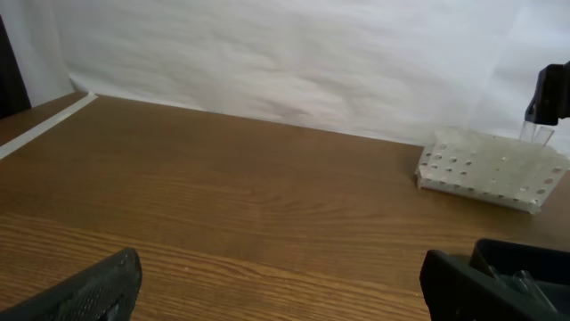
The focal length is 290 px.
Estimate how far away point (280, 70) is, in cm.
58.5
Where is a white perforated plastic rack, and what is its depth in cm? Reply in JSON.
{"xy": [501, 170], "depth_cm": 42.4}
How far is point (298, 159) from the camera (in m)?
0.506
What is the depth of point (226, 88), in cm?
62.0
